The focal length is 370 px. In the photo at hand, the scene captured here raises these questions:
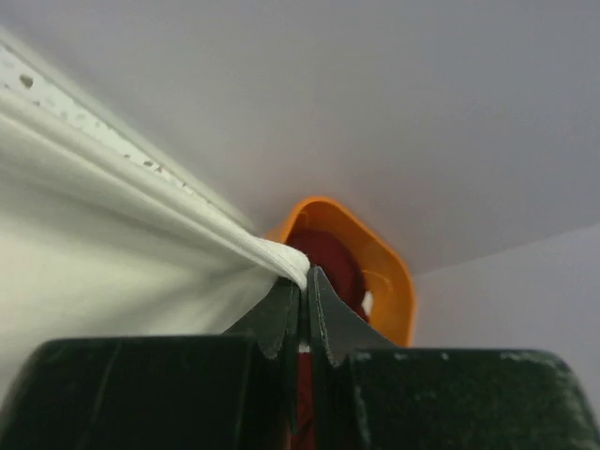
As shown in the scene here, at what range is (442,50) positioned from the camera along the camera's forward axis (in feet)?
1.207

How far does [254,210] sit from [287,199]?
76 millimetres

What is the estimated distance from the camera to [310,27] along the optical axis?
1.275 ft

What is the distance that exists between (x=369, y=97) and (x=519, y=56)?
0.154 metres

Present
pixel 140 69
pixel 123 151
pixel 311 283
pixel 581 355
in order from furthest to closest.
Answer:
pixel 123 151, pixel 140 69, pixel 581 355, pixel 311 283

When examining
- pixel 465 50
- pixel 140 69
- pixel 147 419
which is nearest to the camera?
pixel 147 419

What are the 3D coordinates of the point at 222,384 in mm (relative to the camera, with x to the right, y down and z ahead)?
(-7, 14, 32)

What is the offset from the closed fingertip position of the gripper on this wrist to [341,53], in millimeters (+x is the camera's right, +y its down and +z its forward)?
(39, -211, 251)

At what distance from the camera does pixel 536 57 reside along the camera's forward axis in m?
0.349

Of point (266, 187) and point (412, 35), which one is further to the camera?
point (266, 187)

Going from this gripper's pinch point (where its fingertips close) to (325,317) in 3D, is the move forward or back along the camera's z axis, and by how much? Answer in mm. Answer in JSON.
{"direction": "back", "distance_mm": 57}

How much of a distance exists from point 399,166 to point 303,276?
39.4cm

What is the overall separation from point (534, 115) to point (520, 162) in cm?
6.3

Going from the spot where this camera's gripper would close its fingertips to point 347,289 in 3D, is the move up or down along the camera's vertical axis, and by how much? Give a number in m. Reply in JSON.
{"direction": "down", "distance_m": 0.070}

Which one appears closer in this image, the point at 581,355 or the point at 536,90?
the point at 536,90

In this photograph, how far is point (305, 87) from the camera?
444 mm

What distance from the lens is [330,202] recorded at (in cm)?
55.0

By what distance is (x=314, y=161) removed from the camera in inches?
20.73

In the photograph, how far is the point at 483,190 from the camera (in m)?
0.479

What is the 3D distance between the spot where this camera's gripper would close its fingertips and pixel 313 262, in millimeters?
377

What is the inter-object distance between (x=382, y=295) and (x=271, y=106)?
38.0cm

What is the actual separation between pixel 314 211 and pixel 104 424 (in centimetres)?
52.7

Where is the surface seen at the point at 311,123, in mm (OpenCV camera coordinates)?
(5, -140, 480)

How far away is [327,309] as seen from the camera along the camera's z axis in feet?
0.321

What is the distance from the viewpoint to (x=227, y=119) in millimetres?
515

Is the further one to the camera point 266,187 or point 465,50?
point 266,187

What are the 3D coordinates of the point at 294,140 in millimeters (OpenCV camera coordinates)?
(-17, -125, 508)
